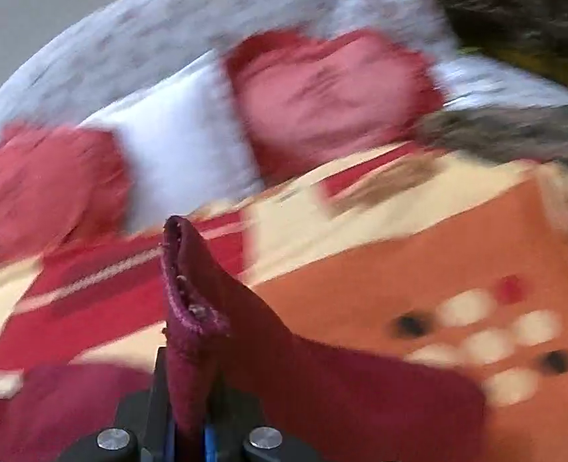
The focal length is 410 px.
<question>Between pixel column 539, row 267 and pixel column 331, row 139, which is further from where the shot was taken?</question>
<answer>Pixel column 331, row 139</answer>
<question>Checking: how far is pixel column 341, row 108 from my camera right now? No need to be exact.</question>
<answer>About 72 centimeters</answer>
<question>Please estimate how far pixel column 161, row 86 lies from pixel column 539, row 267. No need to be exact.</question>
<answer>About 74 centimeters</answer>
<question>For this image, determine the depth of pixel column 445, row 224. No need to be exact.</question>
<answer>About 37 centimeters</answer>
